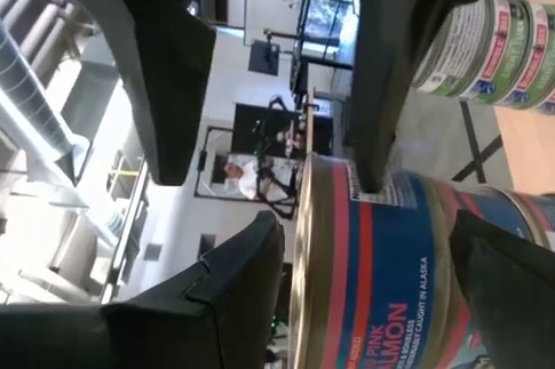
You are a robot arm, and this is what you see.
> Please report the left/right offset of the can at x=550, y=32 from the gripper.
My estimate is 14.8 cm to the right.
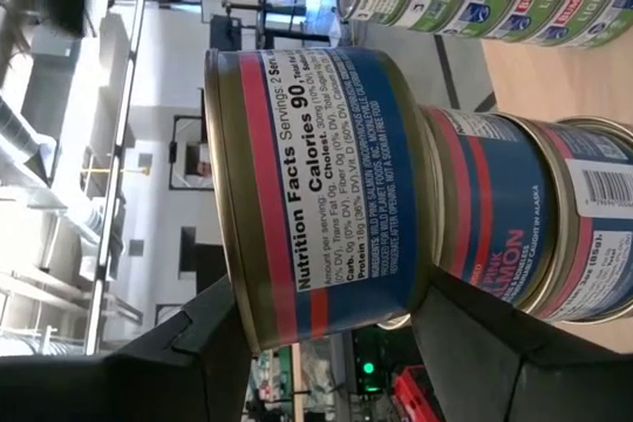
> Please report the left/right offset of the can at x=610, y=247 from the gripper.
My estimate is 8.7 cm to the right.
